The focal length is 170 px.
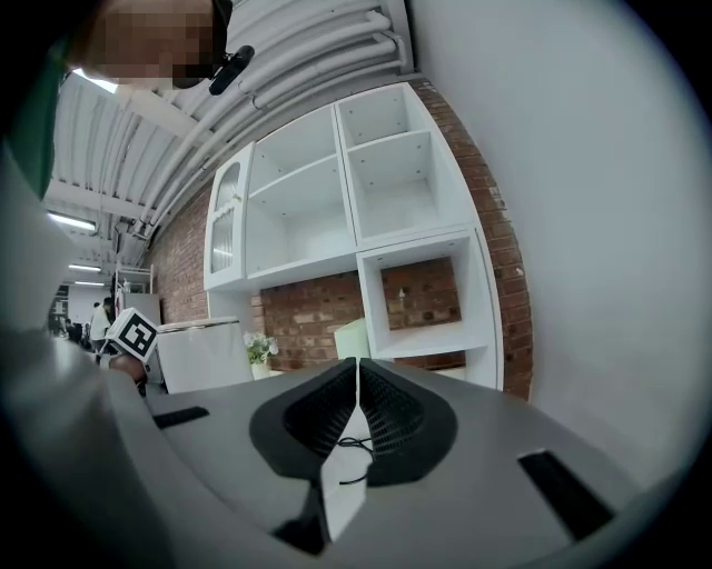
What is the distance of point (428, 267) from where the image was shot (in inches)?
25.24

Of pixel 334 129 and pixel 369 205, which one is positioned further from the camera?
pixel 369 205

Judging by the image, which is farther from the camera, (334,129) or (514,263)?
(514,263)

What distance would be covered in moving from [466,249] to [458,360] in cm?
45.7

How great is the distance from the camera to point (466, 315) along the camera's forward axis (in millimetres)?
464

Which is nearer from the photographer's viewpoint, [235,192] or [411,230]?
[411,230]

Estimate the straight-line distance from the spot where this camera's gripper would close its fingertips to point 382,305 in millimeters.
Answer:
448

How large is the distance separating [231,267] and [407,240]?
1.940 feet

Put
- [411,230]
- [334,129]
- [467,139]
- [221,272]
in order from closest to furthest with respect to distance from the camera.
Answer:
[411,230]
[334,129]
[221,272]
[467,139]

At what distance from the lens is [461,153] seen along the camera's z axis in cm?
63.9

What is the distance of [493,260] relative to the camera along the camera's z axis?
0.582 meters

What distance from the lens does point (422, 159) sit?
0.493 m

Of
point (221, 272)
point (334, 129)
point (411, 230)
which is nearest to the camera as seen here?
point (411, 230)

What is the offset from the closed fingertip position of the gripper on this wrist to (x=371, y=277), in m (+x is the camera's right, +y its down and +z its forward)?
(0.041, -0.055, 0.353)

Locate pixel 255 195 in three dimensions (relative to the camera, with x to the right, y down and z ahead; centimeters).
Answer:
(-39.6, -31.9, 54.7)

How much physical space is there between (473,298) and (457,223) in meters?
0.198

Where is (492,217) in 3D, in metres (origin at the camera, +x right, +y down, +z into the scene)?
(0.578, -0.263, 0.590)

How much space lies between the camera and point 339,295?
29.69 inches

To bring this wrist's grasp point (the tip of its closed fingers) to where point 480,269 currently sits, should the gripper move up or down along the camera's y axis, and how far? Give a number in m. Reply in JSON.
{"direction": "up", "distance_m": 0.072}

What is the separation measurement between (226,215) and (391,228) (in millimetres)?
692

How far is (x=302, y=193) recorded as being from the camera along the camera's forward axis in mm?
613

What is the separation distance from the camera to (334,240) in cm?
70.6

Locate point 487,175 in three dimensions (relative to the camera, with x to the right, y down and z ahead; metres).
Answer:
(0.607, -0.485, 0.599)

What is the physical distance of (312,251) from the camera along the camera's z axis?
0.734 meters

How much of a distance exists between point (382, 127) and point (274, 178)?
22.65 inches

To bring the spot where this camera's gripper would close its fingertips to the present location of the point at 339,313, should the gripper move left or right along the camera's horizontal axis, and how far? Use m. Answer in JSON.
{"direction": "left", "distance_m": 0.078}

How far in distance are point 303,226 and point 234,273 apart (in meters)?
0.379
